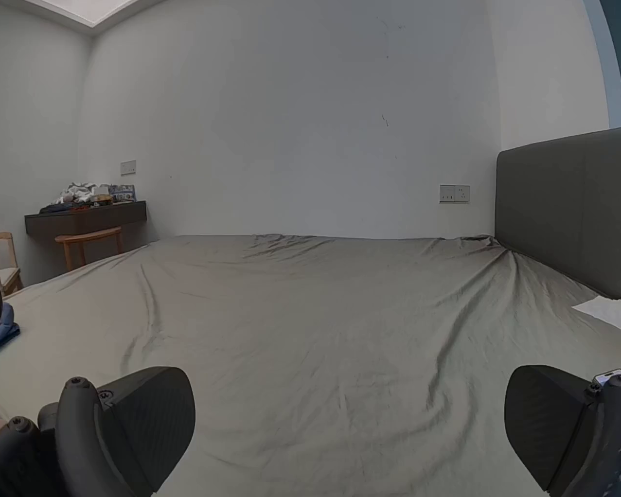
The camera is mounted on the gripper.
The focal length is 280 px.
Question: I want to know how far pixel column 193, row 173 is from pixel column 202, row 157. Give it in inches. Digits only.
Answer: 4.7

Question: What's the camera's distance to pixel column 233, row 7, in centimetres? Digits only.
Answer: 134.3

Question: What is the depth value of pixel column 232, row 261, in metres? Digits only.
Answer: 1.105

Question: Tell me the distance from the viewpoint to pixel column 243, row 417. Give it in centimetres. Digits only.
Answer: 33.4

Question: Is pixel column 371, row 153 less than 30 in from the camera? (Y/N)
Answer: N

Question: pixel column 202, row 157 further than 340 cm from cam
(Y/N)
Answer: N

